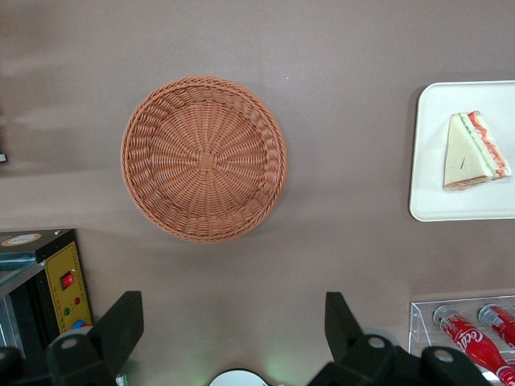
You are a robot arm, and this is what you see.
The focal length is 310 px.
[INFO] object width the basket: 290 millimetres
[INFO] the basket at pixel [204, 161] ↔ the tray at pixel [488, 200] distance: 567 millimetres
